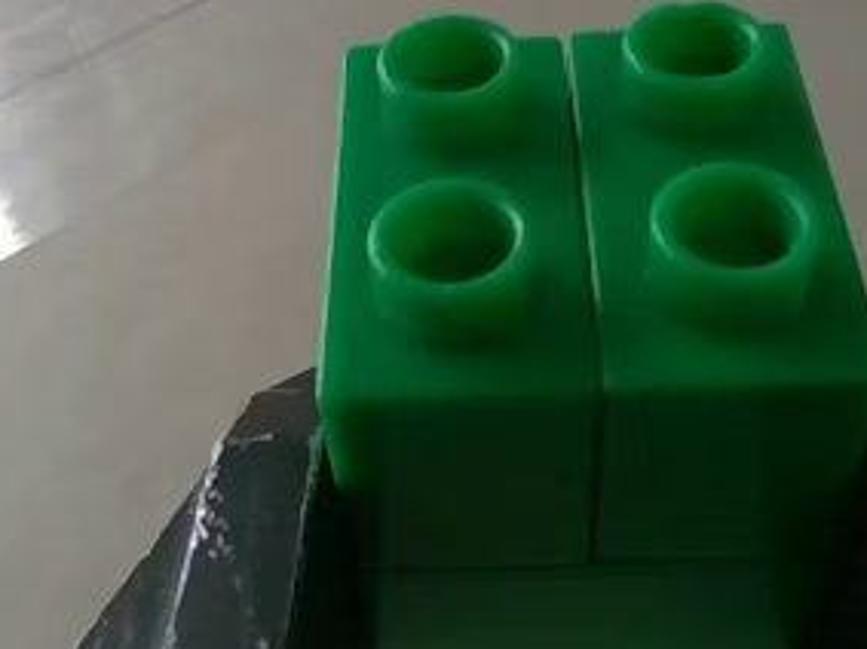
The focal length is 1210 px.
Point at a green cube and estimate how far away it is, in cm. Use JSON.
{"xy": [461, 350], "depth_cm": 7.1}
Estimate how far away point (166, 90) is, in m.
0.23
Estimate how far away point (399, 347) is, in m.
0.07
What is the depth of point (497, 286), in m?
0.07
